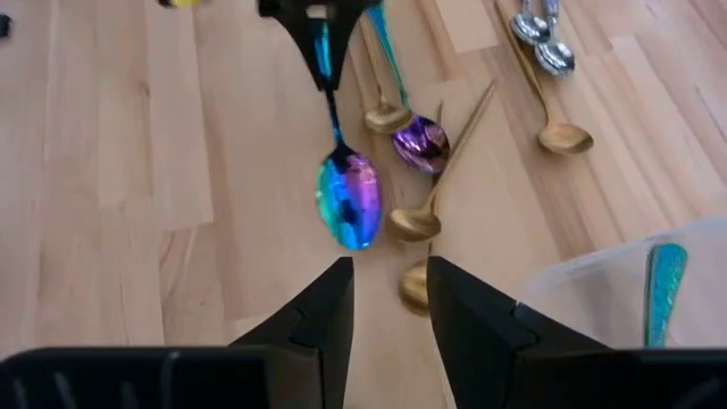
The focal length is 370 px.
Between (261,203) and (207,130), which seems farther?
(207,130)

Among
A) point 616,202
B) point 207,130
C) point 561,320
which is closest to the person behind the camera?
point 561,320

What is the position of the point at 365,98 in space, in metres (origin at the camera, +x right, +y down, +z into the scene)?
(0.004, -0.095, 0.318)

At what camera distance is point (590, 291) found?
0.857ft

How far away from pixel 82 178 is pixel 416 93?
288 millimetres

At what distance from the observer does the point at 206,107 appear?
1.051ft

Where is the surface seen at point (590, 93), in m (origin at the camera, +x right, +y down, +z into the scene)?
(0.196, -0.098, 0.313)

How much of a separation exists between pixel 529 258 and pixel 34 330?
1.190ft

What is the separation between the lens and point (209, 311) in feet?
0.866

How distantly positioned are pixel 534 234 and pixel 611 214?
0.207 ft

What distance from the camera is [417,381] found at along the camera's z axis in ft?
0.807

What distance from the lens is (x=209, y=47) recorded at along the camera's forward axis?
34.1 centimetres

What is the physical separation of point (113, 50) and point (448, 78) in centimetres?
31.2

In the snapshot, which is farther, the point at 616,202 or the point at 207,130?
the point at 207,130

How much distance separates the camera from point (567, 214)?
0.280m

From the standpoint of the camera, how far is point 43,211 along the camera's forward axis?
0.962 feet

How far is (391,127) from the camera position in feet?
0.955

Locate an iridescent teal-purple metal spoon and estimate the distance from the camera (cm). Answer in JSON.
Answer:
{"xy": [348, 199], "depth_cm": 26.1}
